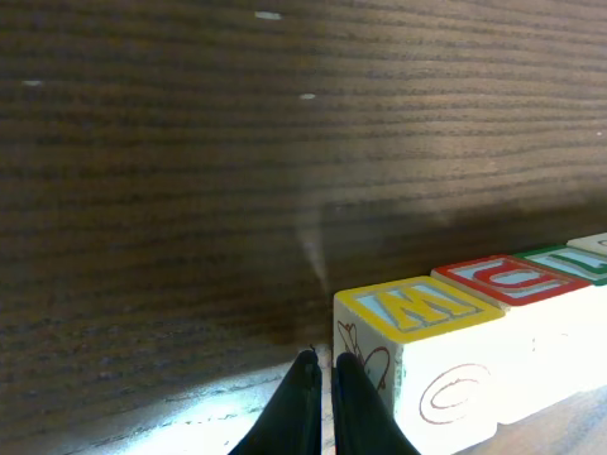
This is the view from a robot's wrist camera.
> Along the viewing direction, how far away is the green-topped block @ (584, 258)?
12 centimetres
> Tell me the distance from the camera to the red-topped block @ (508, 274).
11 centimetres
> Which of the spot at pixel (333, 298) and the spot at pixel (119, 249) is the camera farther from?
the spot at pixel (333, 298)
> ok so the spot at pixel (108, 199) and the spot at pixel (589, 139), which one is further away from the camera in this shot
the spot at pixel (589, 139)
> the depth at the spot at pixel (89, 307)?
8 centimetres
